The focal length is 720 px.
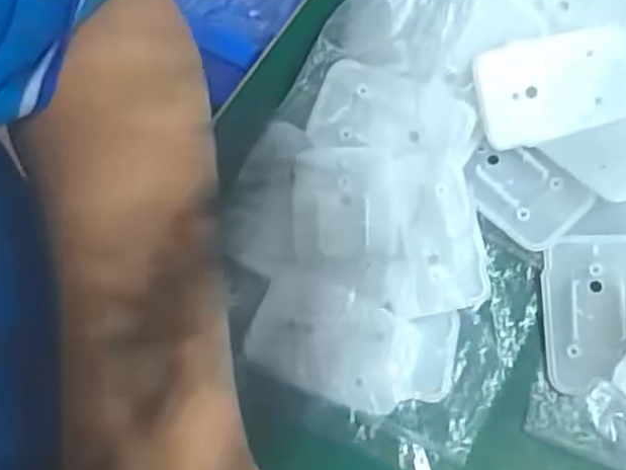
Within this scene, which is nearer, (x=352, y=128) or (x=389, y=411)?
(x=389, y=411)

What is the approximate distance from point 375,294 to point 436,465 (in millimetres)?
74

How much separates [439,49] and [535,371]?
0.480ft

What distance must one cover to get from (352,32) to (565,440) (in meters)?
0.20

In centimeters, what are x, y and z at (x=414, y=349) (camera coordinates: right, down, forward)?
(4.3, 4.8, 29.9)

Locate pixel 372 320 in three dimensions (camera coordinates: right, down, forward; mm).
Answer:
(25, 36, 298)

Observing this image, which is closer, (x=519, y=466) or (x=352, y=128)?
(x=519, y=466)

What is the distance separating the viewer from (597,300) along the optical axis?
1.005ft

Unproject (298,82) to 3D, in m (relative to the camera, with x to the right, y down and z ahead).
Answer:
(-0.006, -0.069, 0.330)

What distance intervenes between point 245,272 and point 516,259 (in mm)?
121

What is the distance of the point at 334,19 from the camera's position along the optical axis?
31.8 centimetres

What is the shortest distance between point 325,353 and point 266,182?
0.08 m

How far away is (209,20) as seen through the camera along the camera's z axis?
0.67 meters

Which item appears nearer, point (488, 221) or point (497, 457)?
point (497, 457)

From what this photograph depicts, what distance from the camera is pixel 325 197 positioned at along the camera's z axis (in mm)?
322

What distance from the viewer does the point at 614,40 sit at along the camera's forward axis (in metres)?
0.32

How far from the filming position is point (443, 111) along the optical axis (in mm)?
321

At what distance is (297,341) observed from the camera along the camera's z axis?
300 millimetres

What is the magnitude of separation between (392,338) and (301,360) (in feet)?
0.13

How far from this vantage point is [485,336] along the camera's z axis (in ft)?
1.00

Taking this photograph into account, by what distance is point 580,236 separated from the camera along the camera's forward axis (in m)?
0.31
